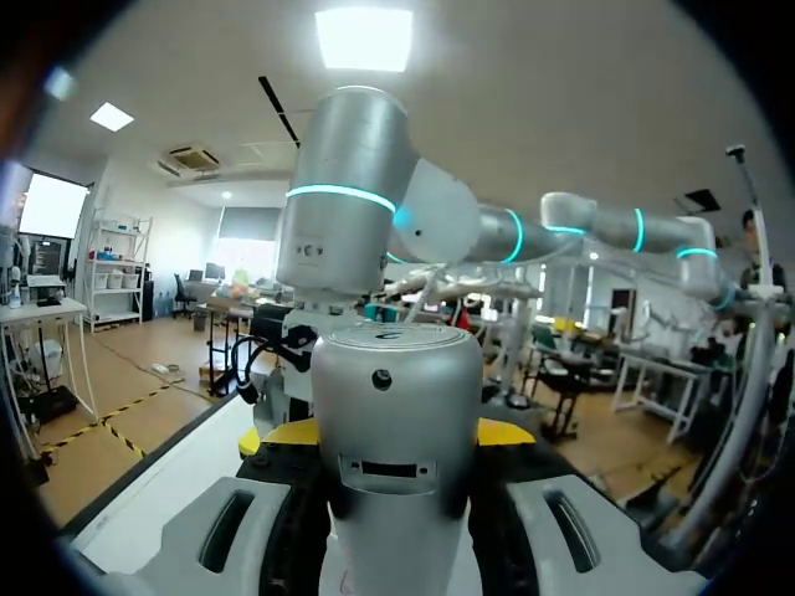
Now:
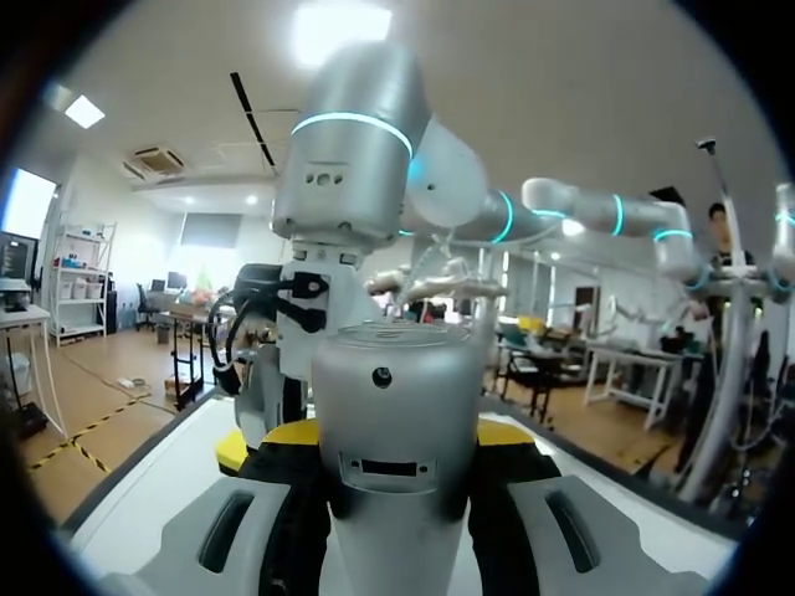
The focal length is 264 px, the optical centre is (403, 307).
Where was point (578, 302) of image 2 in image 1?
[614, 305]
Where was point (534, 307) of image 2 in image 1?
[570, 308]
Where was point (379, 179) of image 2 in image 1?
[356, 244]
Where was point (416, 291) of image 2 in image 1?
[447, 291]
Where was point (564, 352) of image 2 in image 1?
[594, 357]
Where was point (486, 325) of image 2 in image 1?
[518, 326]
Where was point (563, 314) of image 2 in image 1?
[598, 317]
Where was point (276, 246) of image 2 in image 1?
hidden
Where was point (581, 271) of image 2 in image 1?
[618, 273]
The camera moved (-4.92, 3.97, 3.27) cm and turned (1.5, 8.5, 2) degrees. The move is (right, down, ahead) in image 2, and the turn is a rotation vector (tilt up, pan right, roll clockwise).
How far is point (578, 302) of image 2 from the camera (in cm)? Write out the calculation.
In image 1: (614, 305)
Lens distortion: too large to triangulate
Depth ≈ 507.9 cm
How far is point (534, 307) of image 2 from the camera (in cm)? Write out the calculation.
In image 1: (570, 308)
Lens distortion: too large to triangulate
Depth ≈ 485.1 cm
